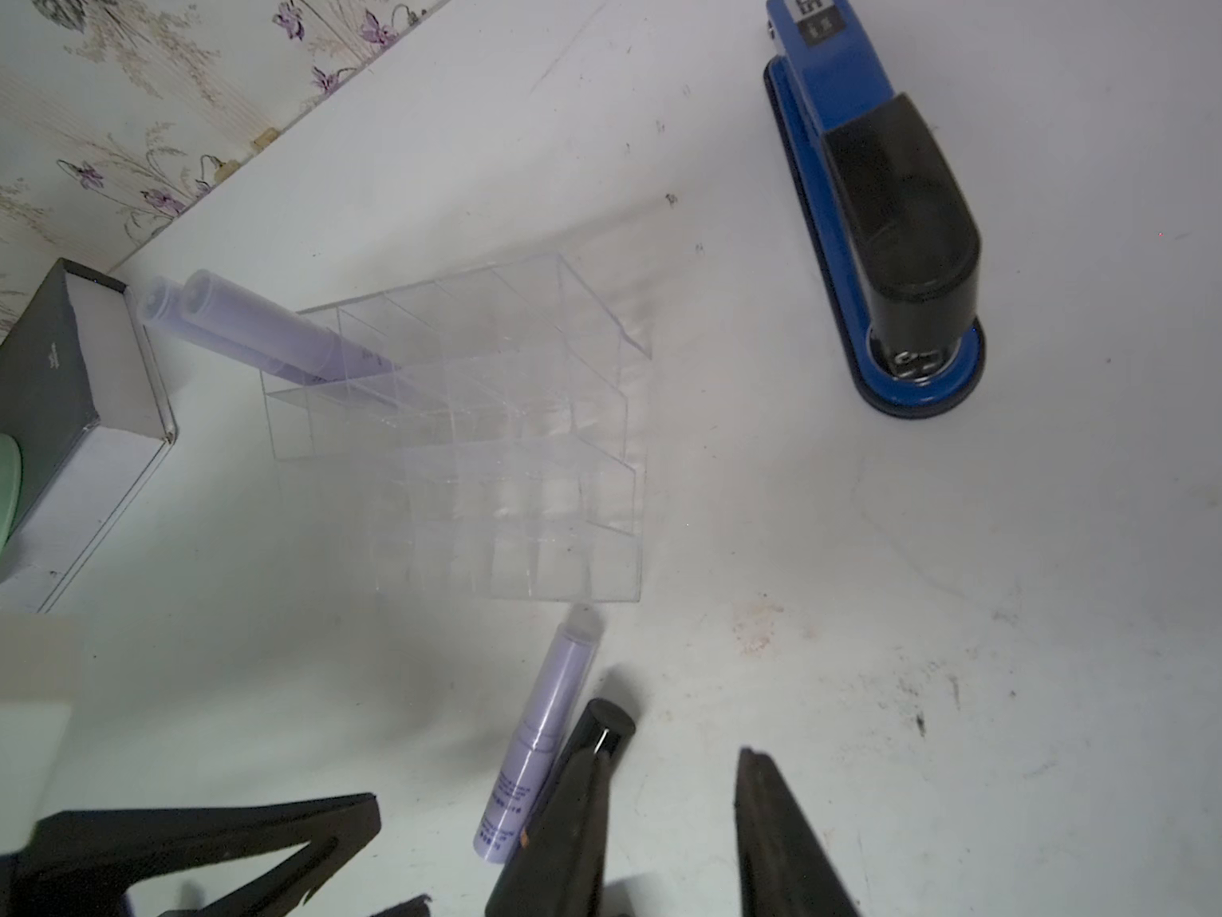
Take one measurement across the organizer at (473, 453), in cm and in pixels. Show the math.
True size ≈ 15.2 cm
Edges: (447, 588), (459, 274)
Size in the image = √((459 - 447)² + (588 - 274)²) = 314 px
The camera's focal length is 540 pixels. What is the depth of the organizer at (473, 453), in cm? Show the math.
Depth = focal length × true size / size in the image = 540 × 15.2 / 314 = 26.1 cm
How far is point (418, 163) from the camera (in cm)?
31.6
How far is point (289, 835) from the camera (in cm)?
16.2
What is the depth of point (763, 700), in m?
0.185
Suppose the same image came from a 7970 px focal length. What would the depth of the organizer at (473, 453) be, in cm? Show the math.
Depth = focal length × true size / size in the image = 7970 × 15.2 / 314 = 385.8 cm
